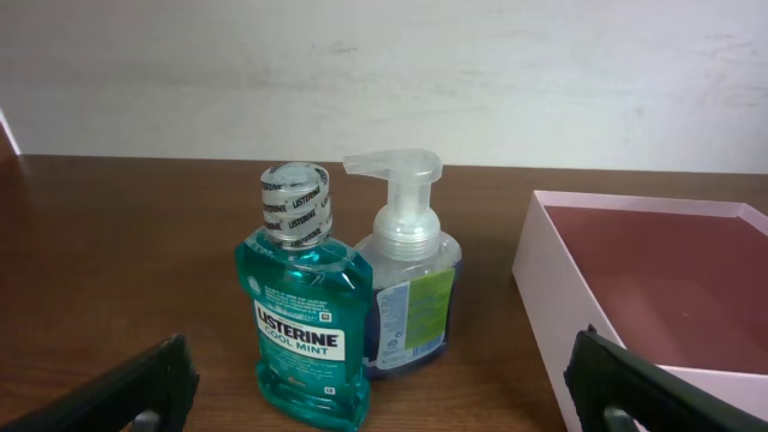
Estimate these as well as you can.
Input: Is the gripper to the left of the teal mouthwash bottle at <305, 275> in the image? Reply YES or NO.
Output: NO.
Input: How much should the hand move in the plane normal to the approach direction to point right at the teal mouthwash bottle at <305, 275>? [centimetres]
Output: Left by 3.7 cm, down by 3.5 cm.
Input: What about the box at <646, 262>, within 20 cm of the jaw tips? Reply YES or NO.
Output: NO.
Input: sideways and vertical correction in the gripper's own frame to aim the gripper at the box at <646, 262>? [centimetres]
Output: Right by 25.7 cm, down by 13.6 cm.
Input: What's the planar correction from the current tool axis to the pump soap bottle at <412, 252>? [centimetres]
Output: Right by 1.7 cm, down by 4.8 cm.
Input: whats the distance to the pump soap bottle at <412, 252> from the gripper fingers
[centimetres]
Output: 13.7 cm.
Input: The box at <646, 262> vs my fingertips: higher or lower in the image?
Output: Higher.
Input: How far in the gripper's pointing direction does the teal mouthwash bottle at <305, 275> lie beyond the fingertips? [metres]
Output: 0.084 m.
